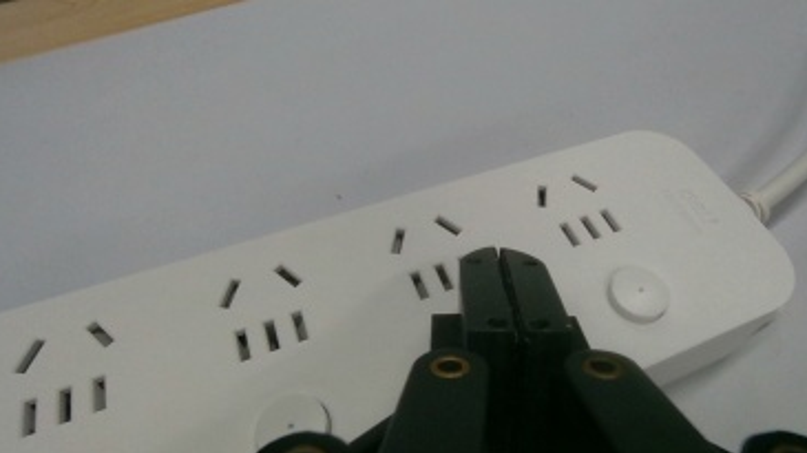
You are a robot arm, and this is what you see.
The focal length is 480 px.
| width (the round button near x=640, y=292) | 0.014 m |
| camera depth of the power strip near x=158, y=370 | 0.103 m |
